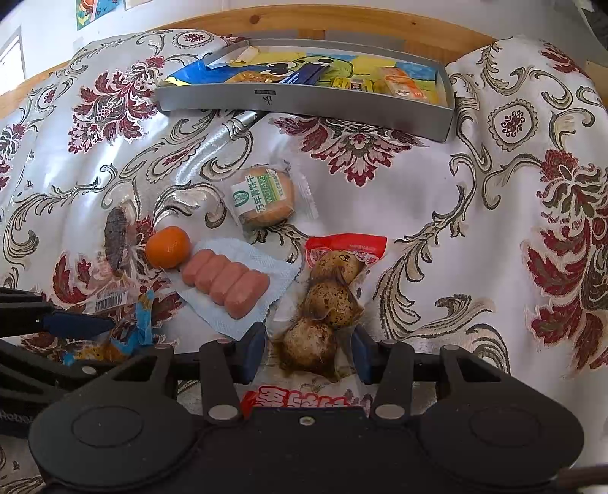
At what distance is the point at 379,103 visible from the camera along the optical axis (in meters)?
0.23

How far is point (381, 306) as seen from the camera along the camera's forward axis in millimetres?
170

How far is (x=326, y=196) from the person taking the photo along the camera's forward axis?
0.751ft

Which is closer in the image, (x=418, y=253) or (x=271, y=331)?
(x=271, y=331)

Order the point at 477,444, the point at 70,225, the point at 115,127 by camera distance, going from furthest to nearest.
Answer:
the point at 115,127 → the point at 70,225 → the point at 477,444

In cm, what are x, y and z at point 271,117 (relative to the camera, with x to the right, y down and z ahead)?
(-3.7, -14.9, 26.6)

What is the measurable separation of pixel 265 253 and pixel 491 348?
0.517 ft

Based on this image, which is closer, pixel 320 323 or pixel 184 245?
pixel 320 323

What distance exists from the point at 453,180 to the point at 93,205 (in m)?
0.35

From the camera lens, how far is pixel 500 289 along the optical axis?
0.430 feet

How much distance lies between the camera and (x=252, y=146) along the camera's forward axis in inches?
9.69

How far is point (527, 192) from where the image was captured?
166 mm

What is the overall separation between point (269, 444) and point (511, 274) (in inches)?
6.20

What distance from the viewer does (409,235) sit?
0.21 metres

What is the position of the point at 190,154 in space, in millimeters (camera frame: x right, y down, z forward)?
(-110, -102, 241)

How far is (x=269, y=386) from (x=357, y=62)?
1.524 feet

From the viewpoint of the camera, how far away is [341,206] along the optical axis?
0.22m

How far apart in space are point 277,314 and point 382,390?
114mm

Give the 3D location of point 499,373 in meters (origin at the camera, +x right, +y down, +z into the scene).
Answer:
(0.056, 0.033, 0.064)

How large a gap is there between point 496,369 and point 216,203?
0.23m

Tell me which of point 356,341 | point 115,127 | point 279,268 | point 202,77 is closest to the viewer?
point 356,341

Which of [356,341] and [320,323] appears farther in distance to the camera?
[320,323]

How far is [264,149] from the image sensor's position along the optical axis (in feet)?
0.81
